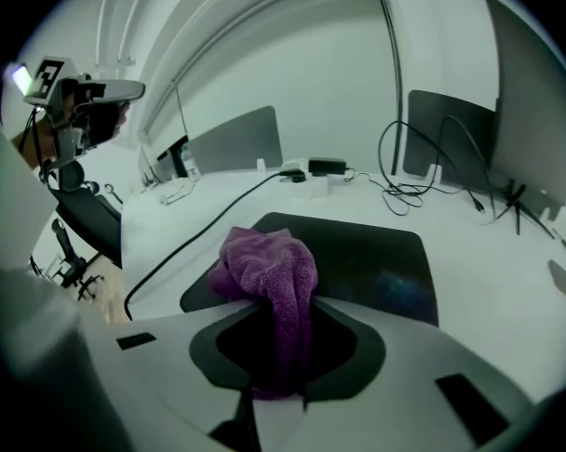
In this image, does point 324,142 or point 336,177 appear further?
point 324,142

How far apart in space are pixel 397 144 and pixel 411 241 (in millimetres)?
600

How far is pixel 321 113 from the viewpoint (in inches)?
21.85

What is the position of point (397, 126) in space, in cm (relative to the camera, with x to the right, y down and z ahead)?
(48.8, -42.9, 41.9)

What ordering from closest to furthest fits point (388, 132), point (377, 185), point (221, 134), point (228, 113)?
point (377, 185), point (388, 132), point (221, 134), point (228, 113)

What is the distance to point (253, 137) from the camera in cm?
52.0

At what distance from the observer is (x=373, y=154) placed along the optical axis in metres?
0.543

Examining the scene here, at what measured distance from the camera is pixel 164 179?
130.3 cm

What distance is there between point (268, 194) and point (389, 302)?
0.328m

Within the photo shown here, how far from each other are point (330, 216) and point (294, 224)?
0.067 metres

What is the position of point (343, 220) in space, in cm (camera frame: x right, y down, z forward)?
(10.1, -0.8, 22.0)

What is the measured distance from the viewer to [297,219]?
235 millimetres

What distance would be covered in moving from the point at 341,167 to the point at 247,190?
10.85 inches

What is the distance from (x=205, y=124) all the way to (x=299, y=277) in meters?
1.416

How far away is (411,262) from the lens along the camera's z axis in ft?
0.415

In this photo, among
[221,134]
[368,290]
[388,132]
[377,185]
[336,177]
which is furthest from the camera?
[221,134]

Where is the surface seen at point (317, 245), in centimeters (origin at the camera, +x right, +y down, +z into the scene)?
(4.6, 2.5, 18.0)

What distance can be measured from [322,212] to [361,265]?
13.1 centimetres

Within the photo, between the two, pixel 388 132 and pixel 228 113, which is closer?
pixel 388 132

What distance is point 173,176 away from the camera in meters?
1.127

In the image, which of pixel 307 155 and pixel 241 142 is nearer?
pixel 241 142

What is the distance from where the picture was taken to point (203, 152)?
0.740 meters

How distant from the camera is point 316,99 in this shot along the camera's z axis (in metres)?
0.520
